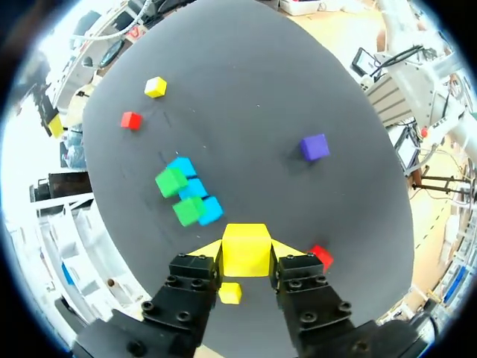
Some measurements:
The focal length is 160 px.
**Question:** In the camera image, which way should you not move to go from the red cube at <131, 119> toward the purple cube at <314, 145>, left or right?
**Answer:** left

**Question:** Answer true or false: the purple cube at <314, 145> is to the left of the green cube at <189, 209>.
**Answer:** false

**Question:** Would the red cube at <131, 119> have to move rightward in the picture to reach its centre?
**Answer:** yes

